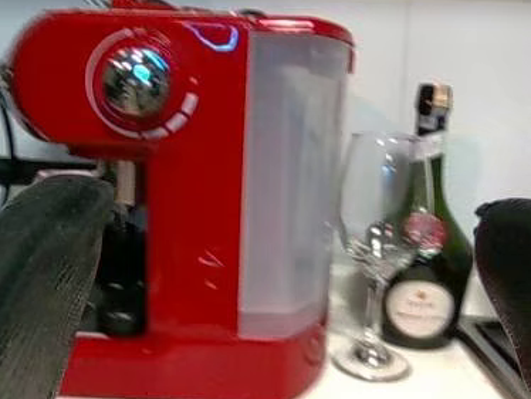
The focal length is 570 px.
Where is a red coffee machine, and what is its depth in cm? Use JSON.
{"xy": [213, 107], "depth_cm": 38.1}
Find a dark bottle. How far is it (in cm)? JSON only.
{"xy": [422, 303], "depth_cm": 49.6}
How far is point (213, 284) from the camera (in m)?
0.396
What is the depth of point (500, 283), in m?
0.094
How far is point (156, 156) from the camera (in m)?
0.390
